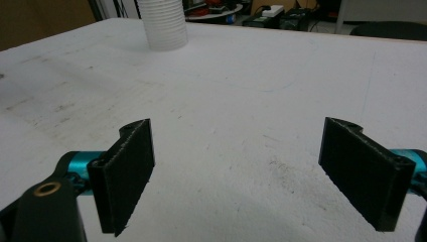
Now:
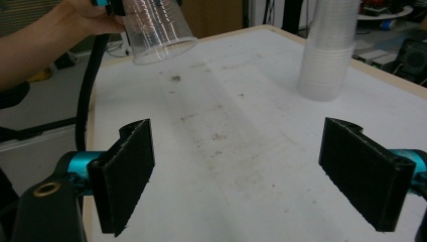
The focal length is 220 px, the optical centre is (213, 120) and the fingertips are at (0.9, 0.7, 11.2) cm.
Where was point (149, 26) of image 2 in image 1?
out of view
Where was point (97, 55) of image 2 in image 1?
out of view
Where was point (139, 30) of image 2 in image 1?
out of view
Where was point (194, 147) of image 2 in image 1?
[29, 127]
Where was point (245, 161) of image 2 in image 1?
[100, 115]
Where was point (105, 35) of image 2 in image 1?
out of view
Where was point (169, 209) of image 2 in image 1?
out of view
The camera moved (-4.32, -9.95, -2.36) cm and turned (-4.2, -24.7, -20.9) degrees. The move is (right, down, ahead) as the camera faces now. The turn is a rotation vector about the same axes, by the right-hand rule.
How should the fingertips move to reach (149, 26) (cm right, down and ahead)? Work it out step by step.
Same point in image 1: out of view, so can't triangulate
Estimated depth ≈ 18.6 cm
Right of the camera = (x - centre x) × depth / focal length = (149 - 213) × 18.6 / 220 = -5.4 cm
Down from the camera = (y - centre y) × depth / focal length = (26 - 120) × 18.6 / 220 = -7.9 cm
Offset = (right, down, depth) - fingertips = (-5.4, -7.9, 18.6) - (0.9, 0.7, 11.2) = (-6.3, -8.6, 7.4) cm
Would closing now pinch that exact spot? no
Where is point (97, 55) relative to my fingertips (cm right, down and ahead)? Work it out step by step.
Same point in image 1: out of view, so can't triangulate
Estimated depth ≈ 29.8 cm
Right of the camera ≈ -15.9 cm
Down from the camera ≈ -8.8 cm
Offset = (right, down, depth) - fingertips = (-15.9, -8.8, 29.8) - (0.9, 0.7, 11.2) = (-16.8, -9.5, 18.6) cm
Would closing now pinch that exact spot? no
